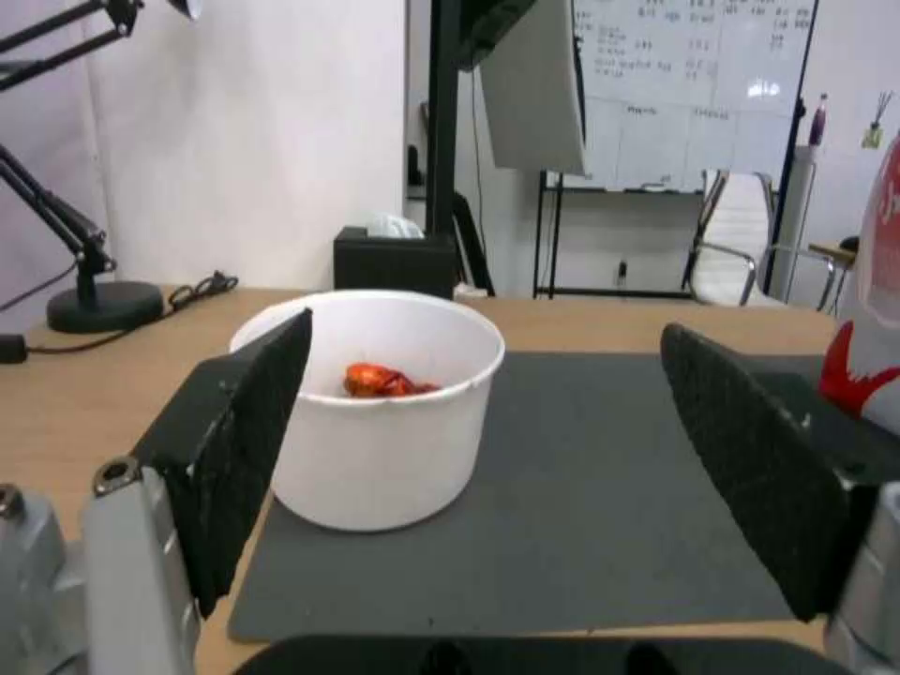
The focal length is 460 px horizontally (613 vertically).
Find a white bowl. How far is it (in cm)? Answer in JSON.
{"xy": [364, 462], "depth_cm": 31.5}
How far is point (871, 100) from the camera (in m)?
2.93
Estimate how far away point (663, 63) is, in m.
2.76
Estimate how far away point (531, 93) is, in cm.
183.1
